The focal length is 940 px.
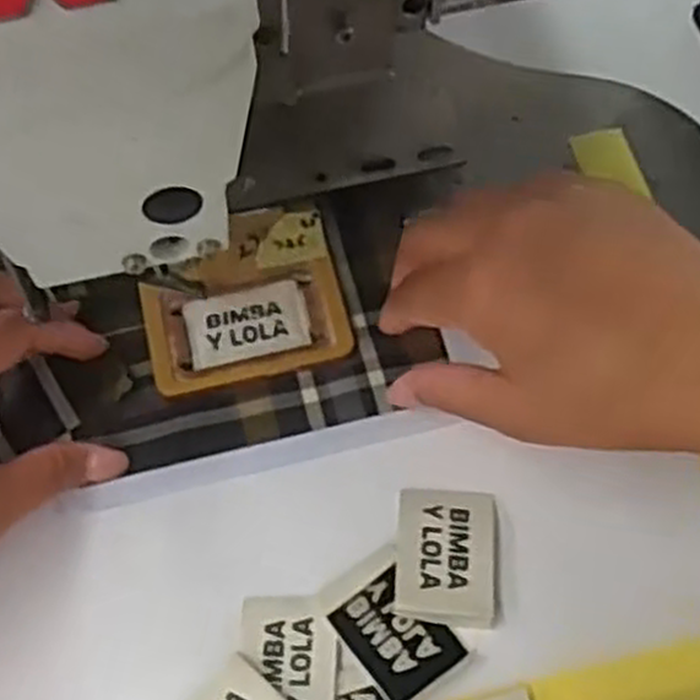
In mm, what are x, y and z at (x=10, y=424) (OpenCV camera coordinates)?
(-133, 29, 365)

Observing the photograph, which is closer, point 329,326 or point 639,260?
point 639,260

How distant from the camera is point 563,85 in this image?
0.443 meters

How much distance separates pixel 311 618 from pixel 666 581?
0.418 ft

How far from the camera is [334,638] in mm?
321

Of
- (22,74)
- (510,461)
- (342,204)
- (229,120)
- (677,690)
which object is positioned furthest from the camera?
(342,204)

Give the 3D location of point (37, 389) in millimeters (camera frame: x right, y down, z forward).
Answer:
(-125, 16, 372)

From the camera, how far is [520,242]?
0.969 ft

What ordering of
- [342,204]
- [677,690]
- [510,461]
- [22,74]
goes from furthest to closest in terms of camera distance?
[342,204] > [510,461] > [677,690] > [22,74]

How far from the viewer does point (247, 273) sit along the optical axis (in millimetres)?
394

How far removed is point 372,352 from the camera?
37.7cm

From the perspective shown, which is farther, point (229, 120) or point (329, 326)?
point (329, 326)

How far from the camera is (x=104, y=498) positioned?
0.351 metres

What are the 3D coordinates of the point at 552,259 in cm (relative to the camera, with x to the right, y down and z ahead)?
(6.2, -2.7, 28.9)

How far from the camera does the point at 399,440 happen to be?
357 mm

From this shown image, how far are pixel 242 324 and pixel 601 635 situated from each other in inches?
7.23

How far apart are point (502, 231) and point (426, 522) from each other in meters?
0.109

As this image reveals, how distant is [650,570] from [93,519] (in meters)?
0.206

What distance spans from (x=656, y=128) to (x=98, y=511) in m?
0.297

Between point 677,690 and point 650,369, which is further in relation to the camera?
point 677,690

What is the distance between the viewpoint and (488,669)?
315 mm

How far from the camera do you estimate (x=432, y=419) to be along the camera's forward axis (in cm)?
36.1

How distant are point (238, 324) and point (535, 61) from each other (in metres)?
0.191
